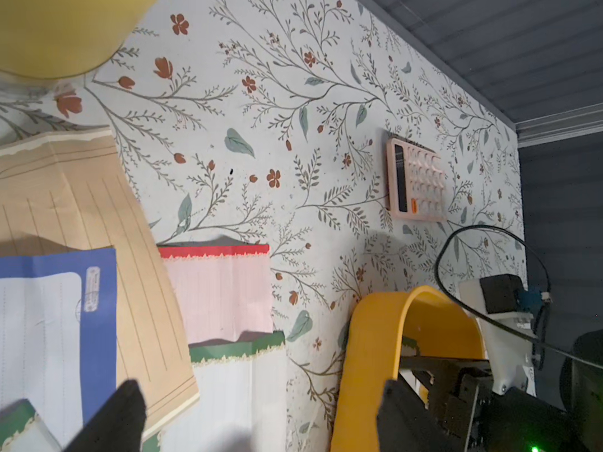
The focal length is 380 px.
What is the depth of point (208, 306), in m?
0.276
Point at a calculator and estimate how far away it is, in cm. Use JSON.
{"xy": [414, 172], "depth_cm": 45.7}
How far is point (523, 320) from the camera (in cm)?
33.1
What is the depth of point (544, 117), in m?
0.763
